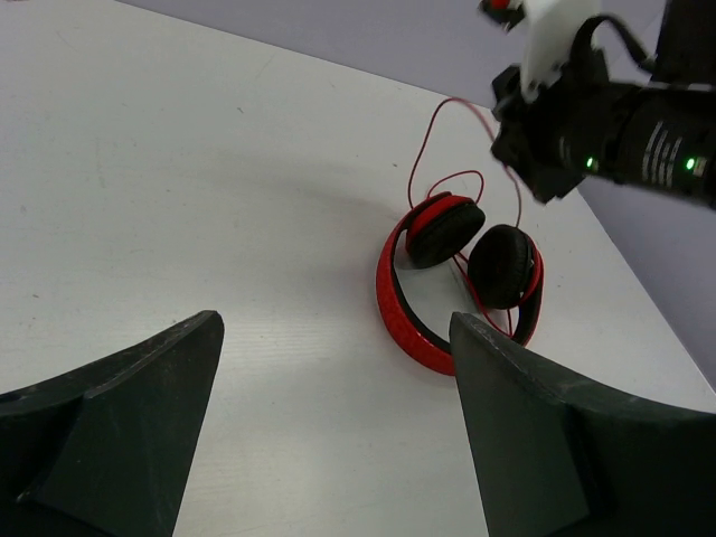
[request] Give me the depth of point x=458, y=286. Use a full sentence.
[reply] Point x=458, y=286 appears at a camera distance of 495 millimetres.
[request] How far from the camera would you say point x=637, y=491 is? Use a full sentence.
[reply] The camera is separated from point x=637, y=491 by 57 millimetres.
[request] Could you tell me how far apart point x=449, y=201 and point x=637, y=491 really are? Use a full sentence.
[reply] The direct distance between point x=449, y=201 and point x=637, y=491 works out to 399 millimetres.
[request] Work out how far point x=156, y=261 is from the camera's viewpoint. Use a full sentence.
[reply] The z-distance from the camera to point x=156, y=261 is 364 millimetres.
